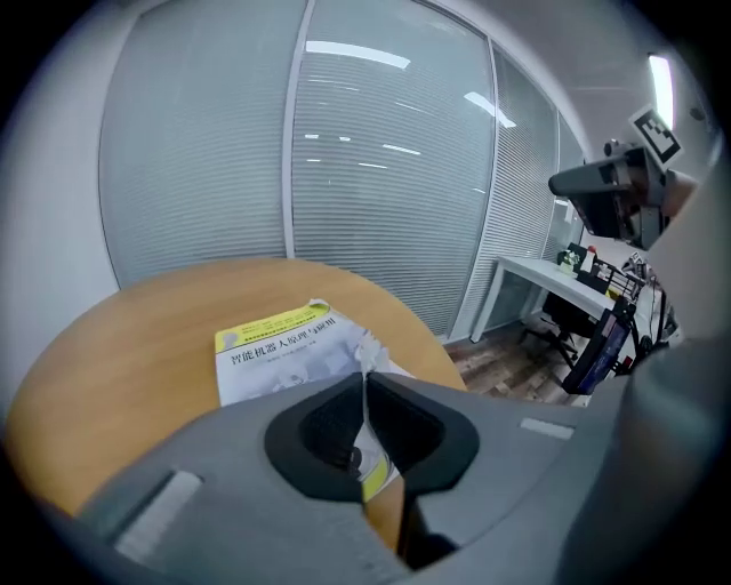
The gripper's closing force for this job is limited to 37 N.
Tell me how far it is between the book @ (280,349) and the point at (443,317). Give it in cm. No need to be exact. 119
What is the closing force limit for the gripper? 37 N
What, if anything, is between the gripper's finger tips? The tips appear to be holding a small, crumpled whitish item, which is hard to make out.
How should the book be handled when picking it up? Grip it gently by an edge or corner so the cover and pages don't bend or tear.
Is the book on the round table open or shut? Shut
